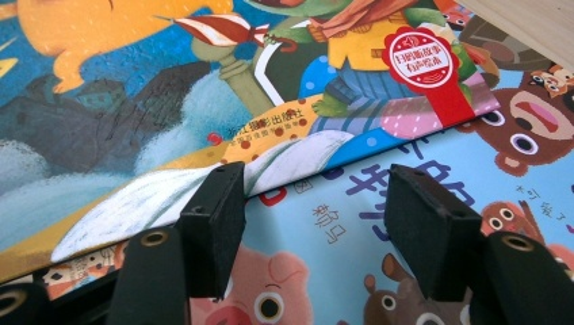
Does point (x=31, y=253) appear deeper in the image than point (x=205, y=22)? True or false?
False
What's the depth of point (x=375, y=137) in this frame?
109 mm
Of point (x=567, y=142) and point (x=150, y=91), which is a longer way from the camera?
Point (x=567, y=142)
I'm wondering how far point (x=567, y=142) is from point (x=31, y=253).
207 mm
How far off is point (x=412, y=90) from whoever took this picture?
122 mm
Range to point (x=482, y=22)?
180 mm
